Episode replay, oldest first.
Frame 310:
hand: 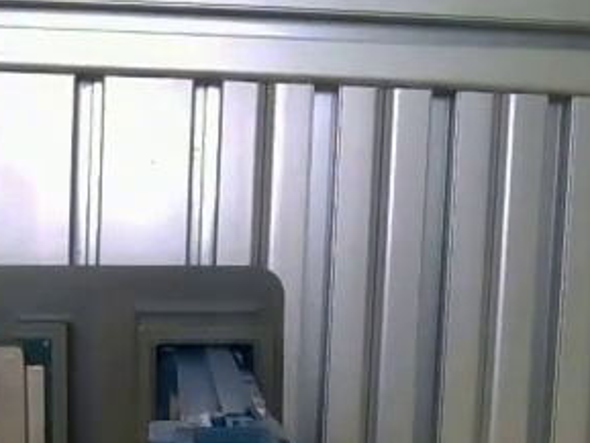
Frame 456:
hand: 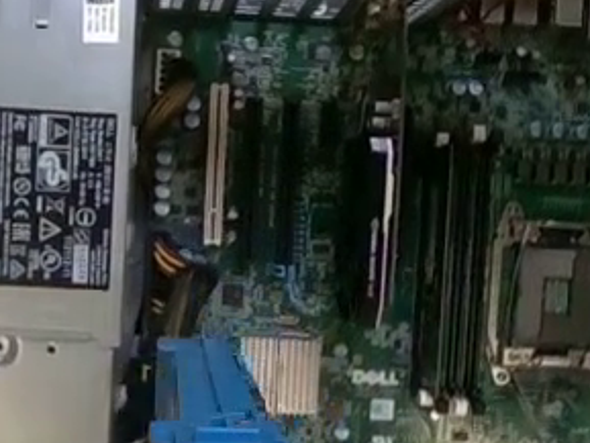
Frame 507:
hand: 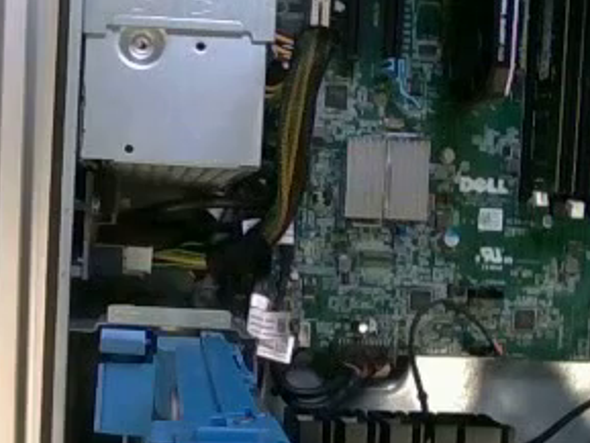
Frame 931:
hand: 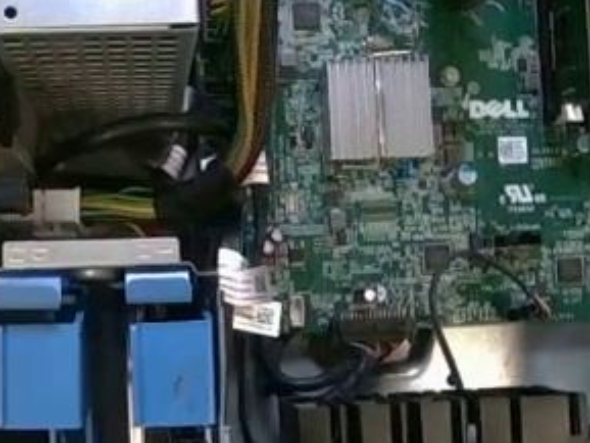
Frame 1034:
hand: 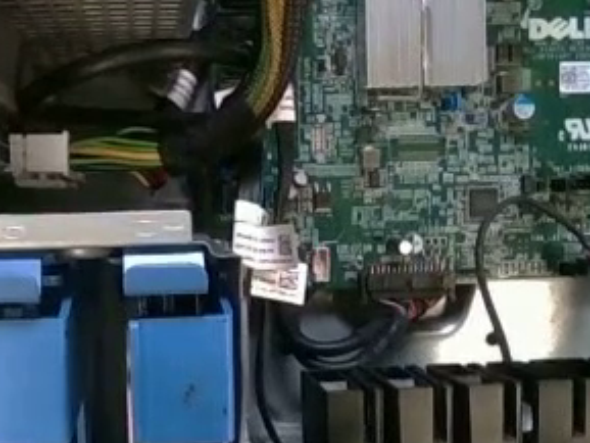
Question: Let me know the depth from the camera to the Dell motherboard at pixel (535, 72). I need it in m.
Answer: 0.319 meters.

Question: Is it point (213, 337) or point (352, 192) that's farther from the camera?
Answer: Point (352, 192).

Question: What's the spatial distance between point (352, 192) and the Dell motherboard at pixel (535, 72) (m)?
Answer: 0.082 meters.

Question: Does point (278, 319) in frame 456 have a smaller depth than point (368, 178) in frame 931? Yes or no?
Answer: No.

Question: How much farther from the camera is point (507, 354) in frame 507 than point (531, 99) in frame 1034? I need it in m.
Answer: 0.139 meters.

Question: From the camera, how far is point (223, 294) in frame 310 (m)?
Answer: 0.264 meters.

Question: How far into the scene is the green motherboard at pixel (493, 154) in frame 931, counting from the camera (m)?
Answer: 0.368 meters.

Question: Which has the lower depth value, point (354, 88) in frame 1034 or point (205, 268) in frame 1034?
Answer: Point (205, 268) in frame 1034.

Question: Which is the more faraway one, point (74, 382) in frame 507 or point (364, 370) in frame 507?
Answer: Point (364, 370) in frame 507.

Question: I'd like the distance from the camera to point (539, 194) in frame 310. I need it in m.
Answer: 0.293 meters.

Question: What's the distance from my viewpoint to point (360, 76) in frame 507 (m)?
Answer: 0.443 meters.

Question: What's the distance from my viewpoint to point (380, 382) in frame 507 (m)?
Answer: 0.453 meters.

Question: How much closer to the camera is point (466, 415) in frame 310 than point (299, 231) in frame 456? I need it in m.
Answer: 0.165 meters.

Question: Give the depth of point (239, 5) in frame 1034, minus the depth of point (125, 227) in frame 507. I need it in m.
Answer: -0.059 meters.

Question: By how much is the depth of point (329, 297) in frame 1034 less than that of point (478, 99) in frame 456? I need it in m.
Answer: 0.157 meters.

